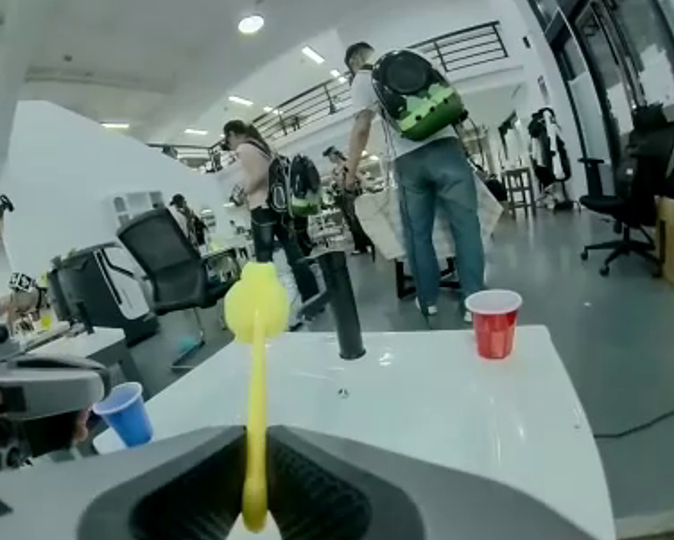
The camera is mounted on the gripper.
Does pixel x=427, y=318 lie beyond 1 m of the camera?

yes

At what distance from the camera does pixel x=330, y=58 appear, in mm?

It's about 4844 mm away.

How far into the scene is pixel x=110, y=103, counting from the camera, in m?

3.023 m.

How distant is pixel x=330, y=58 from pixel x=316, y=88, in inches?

Best guess: 26.9 in.

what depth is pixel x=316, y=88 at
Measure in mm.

Roughly 5170 mm from the viewpoint.

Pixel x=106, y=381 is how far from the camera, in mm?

Maybe 127 mm.

